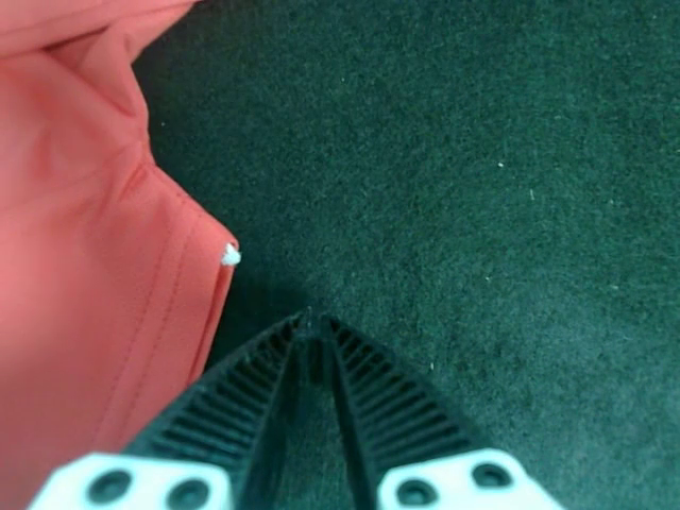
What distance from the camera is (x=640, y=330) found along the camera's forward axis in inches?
5.98

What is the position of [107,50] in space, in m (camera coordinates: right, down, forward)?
(-0.068, -0.060, 0.146)

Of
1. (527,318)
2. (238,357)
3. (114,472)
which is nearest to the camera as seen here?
(114,472)

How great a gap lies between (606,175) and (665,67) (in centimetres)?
4.4

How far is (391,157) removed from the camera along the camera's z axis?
15.9 cm

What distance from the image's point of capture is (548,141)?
0.521 feet

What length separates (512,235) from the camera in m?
0.156

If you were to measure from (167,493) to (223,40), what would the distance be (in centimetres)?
14.2

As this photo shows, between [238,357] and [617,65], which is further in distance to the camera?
[617,65]

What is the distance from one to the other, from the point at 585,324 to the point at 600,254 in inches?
0.90

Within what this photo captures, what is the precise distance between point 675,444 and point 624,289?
0.050 meters

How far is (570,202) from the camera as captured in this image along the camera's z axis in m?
0.157

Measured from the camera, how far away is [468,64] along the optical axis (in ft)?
0.533

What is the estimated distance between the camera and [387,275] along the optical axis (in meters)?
0.154

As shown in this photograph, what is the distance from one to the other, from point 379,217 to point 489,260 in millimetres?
38

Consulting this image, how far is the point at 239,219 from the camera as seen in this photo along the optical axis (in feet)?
0.516

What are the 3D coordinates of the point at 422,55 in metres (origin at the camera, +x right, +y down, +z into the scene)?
(0.029, -0.065, 0.163)

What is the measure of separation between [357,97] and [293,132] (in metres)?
0.024

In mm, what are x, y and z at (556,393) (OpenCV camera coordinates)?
(68, 45, 150)

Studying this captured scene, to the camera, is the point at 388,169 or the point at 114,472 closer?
the point at 114,472

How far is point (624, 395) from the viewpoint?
150 millimetres

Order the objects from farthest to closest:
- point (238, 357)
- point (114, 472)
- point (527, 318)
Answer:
point (527, 318) > point (238, 357) > point (114, 472)

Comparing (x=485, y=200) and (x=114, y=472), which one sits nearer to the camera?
(x=114, y=472)
